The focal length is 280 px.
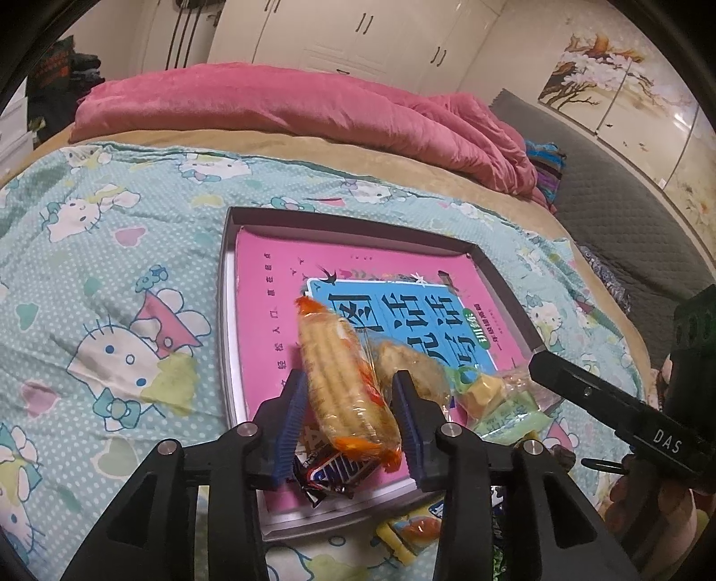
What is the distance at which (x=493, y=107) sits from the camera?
1559 mm

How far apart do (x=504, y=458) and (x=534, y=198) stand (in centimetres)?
157.9

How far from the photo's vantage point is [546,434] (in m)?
0.219

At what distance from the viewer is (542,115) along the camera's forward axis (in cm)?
123.8

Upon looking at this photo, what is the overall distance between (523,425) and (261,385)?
0.186 metres

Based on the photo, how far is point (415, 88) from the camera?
2.069 meters

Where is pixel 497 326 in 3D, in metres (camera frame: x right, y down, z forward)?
(0.167, 0.023, 0.286)

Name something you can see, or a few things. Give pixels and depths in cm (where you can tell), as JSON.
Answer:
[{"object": "orange-ended cracker pack", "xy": [345, 385], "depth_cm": 12.6}, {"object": "clear-wrapped cake", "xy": [416, 371]}, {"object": "pink book", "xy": [278, 313], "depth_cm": 19.1}, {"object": "tray", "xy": [226, 286]}, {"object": "cartoon-cat sheet", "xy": [112, 268]}, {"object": "green-and-yellow pack", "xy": [497, 402], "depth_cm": 17.6}]

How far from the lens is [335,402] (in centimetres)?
12.3

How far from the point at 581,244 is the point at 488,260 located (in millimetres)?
1376

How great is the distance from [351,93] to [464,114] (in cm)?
57.6

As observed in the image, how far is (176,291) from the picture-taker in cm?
16.6

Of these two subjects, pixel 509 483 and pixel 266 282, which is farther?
pixel 266 282

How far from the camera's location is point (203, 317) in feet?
0.545

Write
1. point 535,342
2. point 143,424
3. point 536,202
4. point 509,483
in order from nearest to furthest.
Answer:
point 509,483, point 143,424, point 535,342, point 536,202

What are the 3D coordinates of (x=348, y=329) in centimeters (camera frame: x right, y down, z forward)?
(-0.2, 1.3, 14.9)

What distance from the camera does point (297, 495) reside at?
114 mm

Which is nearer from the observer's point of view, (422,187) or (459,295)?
(459,295)
